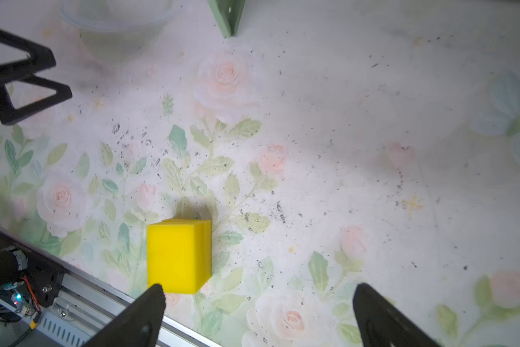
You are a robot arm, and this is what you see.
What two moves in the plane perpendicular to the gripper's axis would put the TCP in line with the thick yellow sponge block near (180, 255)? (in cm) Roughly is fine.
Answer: left 10cm, down 11cm
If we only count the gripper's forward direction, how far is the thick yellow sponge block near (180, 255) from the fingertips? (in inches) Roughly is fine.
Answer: about 5in
